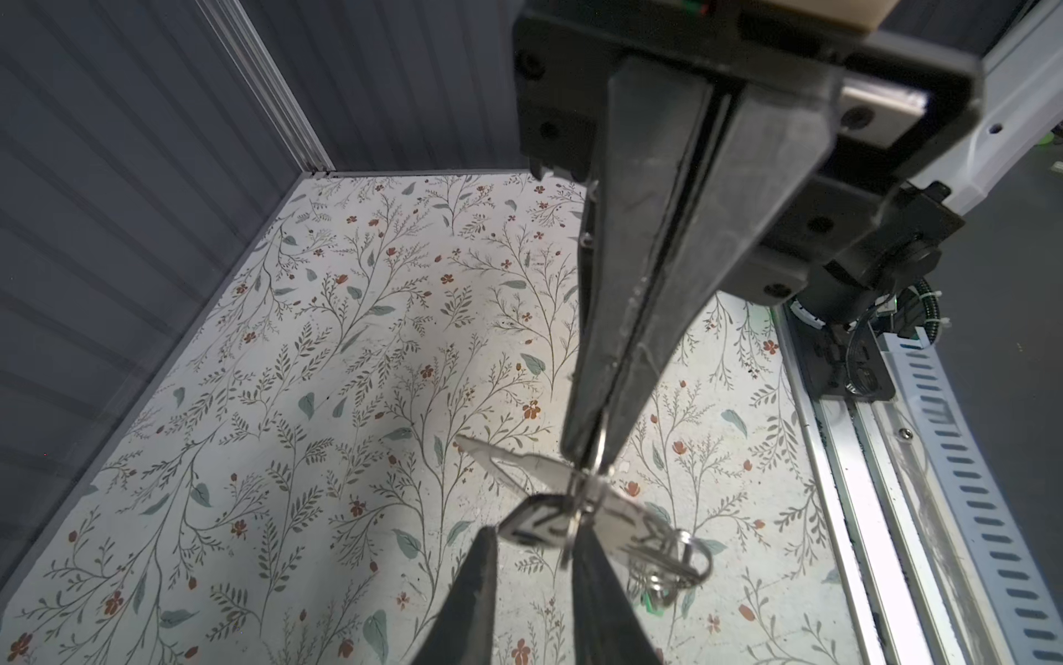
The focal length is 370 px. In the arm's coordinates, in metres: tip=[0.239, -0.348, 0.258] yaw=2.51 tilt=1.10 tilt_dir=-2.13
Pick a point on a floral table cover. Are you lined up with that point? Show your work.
Floral table cover: at (267, 532)
Spot straight below the gripper: (576, 599)
Gap right in the image ≈ -0.279 m
Gap up in the image ≈ 0.053 m
Image right, in the arm's axes = (cos(yaw), sin(yaw)) = (cos(2.51), sin(2.51)) = (-0.807, 0.590)
Image up, in the arm's axes = (-sin(yaw), cos(yaw)) = (-0.590, -0.807)
Move = gap right × image right + gap up × image up = -0.279 × (-0.807, 0.590) + 0.053 × (-0.590, -0.807) = (0.194, -0.207) m
New position = tip + move = (0.239, -0.348) + (0.194, -0.207) = (0.433, -0.555) m
Distance to move = √(0.194² + (-0.207)²) = 0.284 m
Lined up (within 0.02 m)? 0.284 ≥ 0.02, so no
